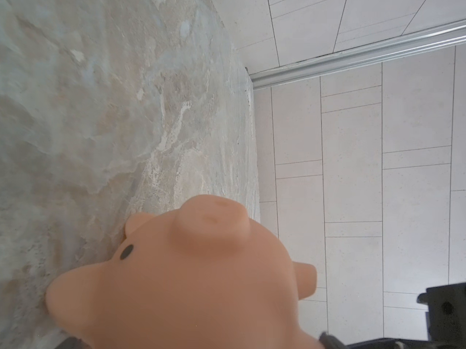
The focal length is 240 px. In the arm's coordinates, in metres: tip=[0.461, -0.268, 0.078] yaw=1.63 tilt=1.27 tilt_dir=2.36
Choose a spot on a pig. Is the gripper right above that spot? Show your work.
Pig: pixel (201, 298)
Where the gripper would land: (83, 330)
Gap right in the picture ≈ -0.022 m, after correcting for the viewing angle (in raw pixels, the point is right of the landing spot)
Gap up in the picture ≈ 0.019 m
Picture right, in the arm's axes = (cos(yaw), sin(yaw)) = (cos(1.63), sin(1.63)) = (-0.059, 0.998)
Picture up, in the arm's axes = (-sin(yaw), cos(yaw)) = (-0.998, -0.059)
Move = gap right * picture right + gap up * picture up = -0.022 * (-0.059, 0.998) + 0.019 * (-0.998, -0.059) = (-0.018, -0.023) m
Target = tip + move = (0.461, -0.268) + (-0.018, -0.023) = (0.443, -0.291) m
Distance to move = sqrt((-0.018)^2 + (-0.023)^2) = 0.029 m
Lined up (within 0.02 m)? 0.029 >= 0.02, so no
